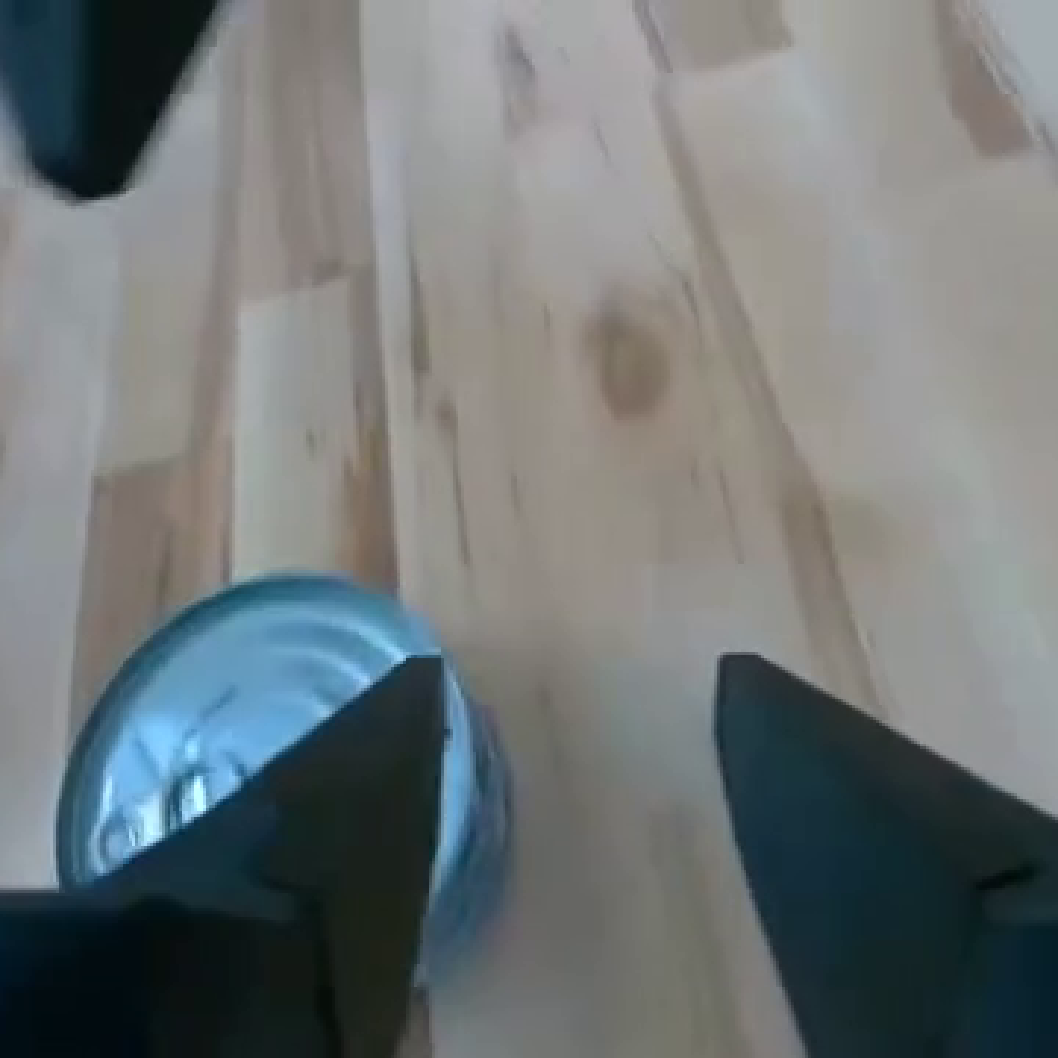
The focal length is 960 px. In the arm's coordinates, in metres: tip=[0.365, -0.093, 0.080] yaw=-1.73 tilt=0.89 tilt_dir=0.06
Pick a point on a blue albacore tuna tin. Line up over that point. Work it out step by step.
Blue albacore tuna tin: pixel (280, 645)
Going straight down, the gripper lands at: (676, 853)
Offset right in the image ≈ -0.070 m
Offset up in the image ≈ 0.037 m
Image right, in the arm's axes = (cos(yaw), sin(yaw)) = (cos(-1.73), sin(-1.73)) = (-0.159, -0.987)
Image up, in the arm's axes = (-sin(yaw), cos(yaw)) = (0.987, -0.159)
Move = offset right * image right + offset up * image up = -0.070 * (-0.159, -0.987) + 0.037 * (0.987, -0.159) = (0.048, 0.063) m
New position = tip + move = (0.365, -0.093) + (0.048, 0.063) = (0.413, -0.030) m
Length of the move = sqrt(0.048^2 + 0.063^2) = 0.079 m
Already lined up (within 0.02 m)? 0.079 >= 0.02, so no
